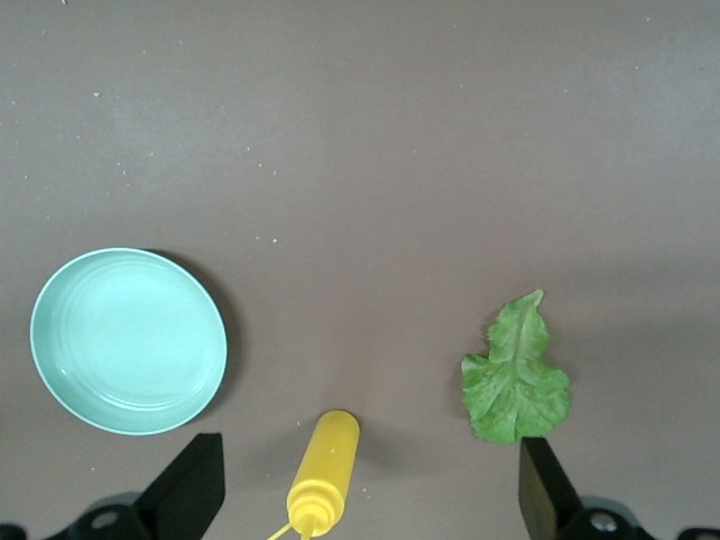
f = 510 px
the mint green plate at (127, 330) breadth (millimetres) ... 196
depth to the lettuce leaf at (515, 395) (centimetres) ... 53.7
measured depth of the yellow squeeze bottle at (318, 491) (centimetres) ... 41.2
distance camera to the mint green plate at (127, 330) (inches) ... 20.8
